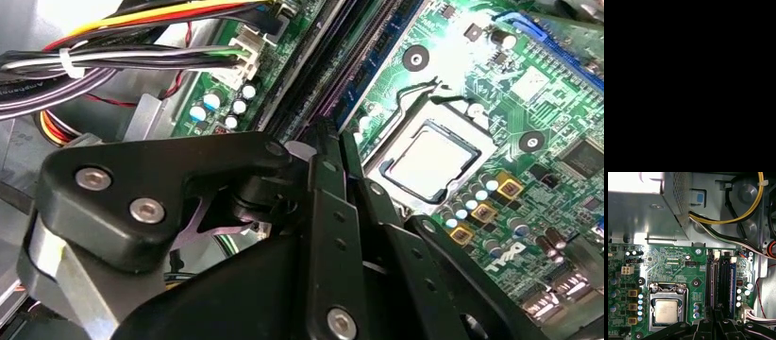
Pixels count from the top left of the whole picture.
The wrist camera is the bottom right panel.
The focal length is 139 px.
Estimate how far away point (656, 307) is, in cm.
18.2
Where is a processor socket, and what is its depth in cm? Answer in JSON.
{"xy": [666, 310], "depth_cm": 18.3}
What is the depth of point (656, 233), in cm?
15.1
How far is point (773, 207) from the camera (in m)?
0.17
